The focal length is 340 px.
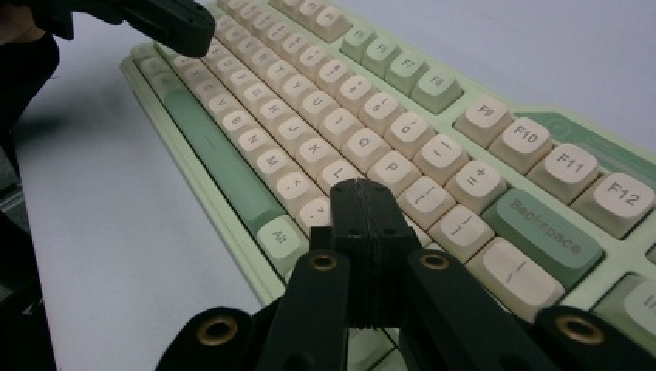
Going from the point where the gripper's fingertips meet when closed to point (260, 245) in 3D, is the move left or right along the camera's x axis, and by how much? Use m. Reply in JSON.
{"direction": "left", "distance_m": 0.037}

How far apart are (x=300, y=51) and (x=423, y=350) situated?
0.178 meters

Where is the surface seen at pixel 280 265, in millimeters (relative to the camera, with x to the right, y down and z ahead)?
(-19, 32, 135)

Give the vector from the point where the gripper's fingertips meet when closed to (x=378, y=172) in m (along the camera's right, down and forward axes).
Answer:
(0.013, -0.012, 0.034)

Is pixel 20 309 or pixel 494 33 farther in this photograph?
pixel 20 309

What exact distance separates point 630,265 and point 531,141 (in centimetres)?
5.3

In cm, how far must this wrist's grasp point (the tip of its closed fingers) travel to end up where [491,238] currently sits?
5.6

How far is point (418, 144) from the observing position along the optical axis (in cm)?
14.8

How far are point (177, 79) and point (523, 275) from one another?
8.58 inches

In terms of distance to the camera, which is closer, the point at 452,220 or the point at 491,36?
the point at 452,220

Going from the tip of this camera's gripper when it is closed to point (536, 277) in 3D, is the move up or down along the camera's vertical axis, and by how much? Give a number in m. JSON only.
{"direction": "down", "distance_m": 0.024}

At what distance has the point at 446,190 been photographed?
0.140m

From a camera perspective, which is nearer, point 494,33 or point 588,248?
point 588,248

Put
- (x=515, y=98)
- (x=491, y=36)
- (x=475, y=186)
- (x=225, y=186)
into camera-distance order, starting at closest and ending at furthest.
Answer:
1. (x=475, y=186)
2. (x=225, y=186)
3. (x=515, y=98)
4. (x=491, y=36)

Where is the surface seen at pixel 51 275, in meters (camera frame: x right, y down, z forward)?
(-0.151, 0.050, 0.183)

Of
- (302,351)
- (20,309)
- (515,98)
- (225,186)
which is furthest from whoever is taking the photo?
(20,309)

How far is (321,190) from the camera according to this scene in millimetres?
152

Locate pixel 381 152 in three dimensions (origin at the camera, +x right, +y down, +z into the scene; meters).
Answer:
(0.024, -0.015, 0.153)

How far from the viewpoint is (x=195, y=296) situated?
0.533 feet

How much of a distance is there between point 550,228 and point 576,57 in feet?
0.477

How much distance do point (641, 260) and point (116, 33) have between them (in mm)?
408

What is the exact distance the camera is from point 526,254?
0.390 ft

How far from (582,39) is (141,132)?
0.297 metres

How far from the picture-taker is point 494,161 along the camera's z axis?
0.141 m

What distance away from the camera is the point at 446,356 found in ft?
0.164

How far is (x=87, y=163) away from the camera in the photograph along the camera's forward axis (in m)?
0.227

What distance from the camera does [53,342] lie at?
162mm
